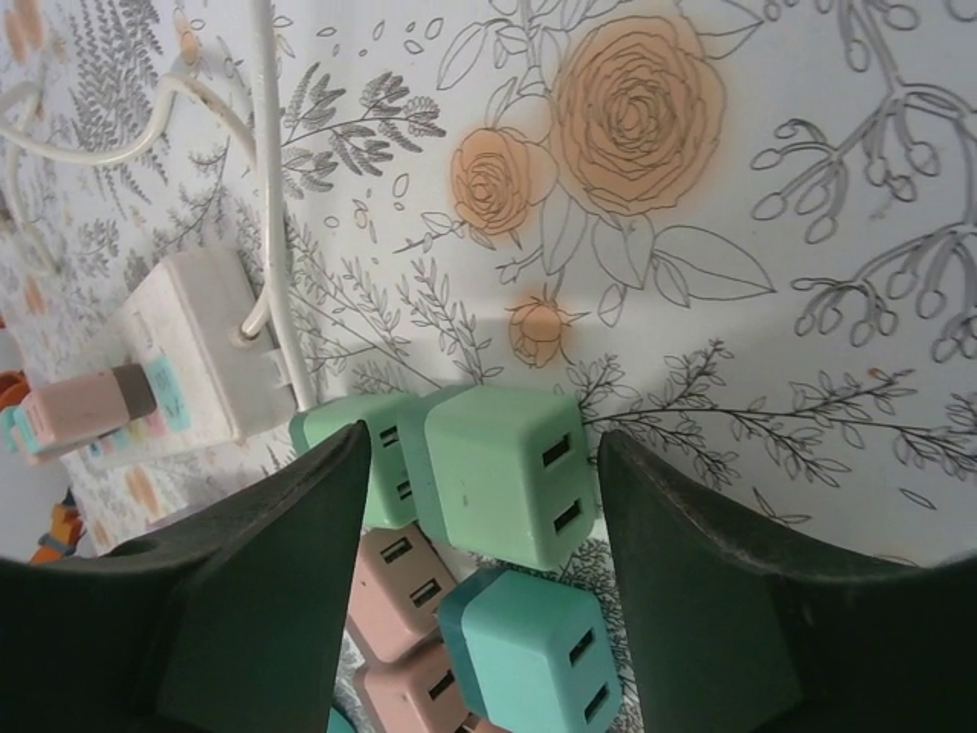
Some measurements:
If you average the pixel positions of the pink plug at (84, 410) and the light green plug at (504, 474), is the result to the left or right of the light green plug at (504, 474)? Answer: left
If both were the same real size, which would look smaller in the photo: the pink plug at (84, 410) or the light green plug at (504, 474)? Answer: the pink plug
Of the statements the pink plug at (84, 410) is nearer or the light green plug at (504, 474) is nearer, regarding closeness to the lens, which one is an error? Answer: the pink plug is nearer
Is the light green plug at (504, 474)'s pixel column index in the image higher than the pink plug at (84, 410)'s? Answer: yes
